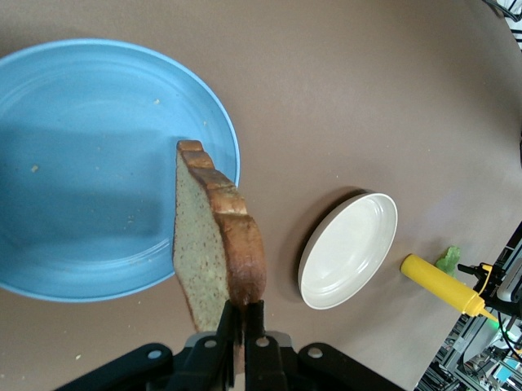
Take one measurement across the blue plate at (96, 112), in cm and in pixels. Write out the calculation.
Real size ≈ 20.5 cm
Edge pixels: (119, 41), (119, 296)
Size in the image = 296 − 41 = 255 px
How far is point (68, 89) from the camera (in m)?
0.20
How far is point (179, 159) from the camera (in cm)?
22.1
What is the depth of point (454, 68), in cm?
46.4
